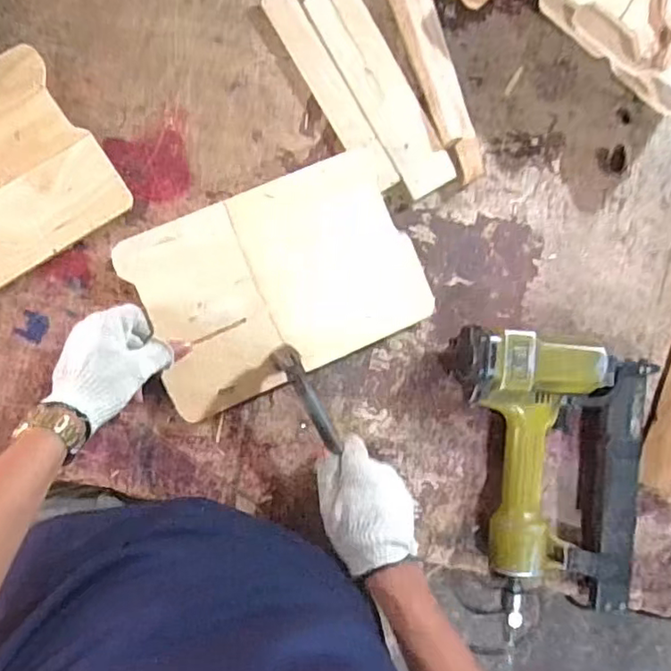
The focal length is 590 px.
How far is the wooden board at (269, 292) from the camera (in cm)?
58.8
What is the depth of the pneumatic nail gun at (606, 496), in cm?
62.8
